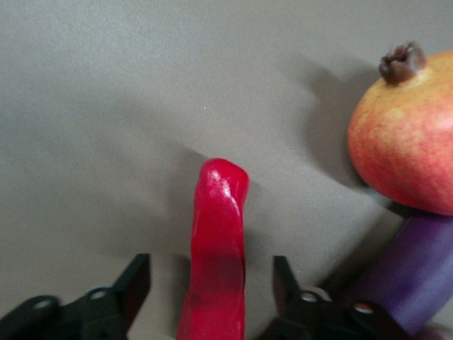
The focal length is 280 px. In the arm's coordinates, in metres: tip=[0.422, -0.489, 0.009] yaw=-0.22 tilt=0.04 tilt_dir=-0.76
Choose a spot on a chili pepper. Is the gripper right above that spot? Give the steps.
Chili pepper: at (213, 315)
Going straight down, the gripper lands at: (211, 276)
Error right in the picture ~ 0.002 m
Error up in the picture ~ -0.008 m
Picture right, in the arm's axes = (cos(yaw), sin(yaw)) = (cos(-0.22), sin(-0.22)) = (0.976, -0.218)
Picture up, in the arm's axes = (-sin(yaw), cos(yaw)) = (0.218, 0.976)
Move = error right * picture right + error up * picture up = 0.002 * (0.976, -0.218) + (-0.008) * (0.218, 0.976) = (0.000, -0.008) m
Goal = tip + move = (0.422, -0.489) + (0.000, -0.008) = (0.422, -0.497) m
Length of the move = sqrt(0.000**2 + (-0.008)**2) = 0.008 m
Lined up (within 0.02 m)? 0.008 < 0.02, so yes
